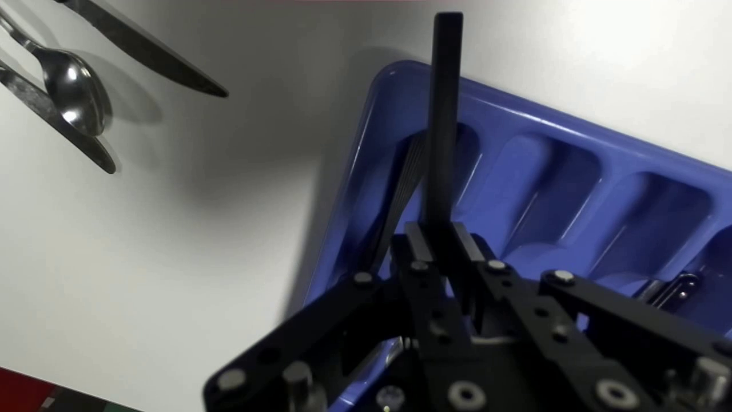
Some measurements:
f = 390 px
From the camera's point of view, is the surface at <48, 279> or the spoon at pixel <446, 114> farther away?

the surface at <48, 279>

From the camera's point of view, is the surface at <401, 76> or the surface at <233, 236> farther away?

the surface at <233, 236>

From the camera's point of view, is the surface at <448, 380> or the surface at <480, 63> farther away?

the surface at <480, 63>

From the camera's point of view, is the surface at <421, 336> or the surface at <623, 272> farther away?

the surface at <623, 272>

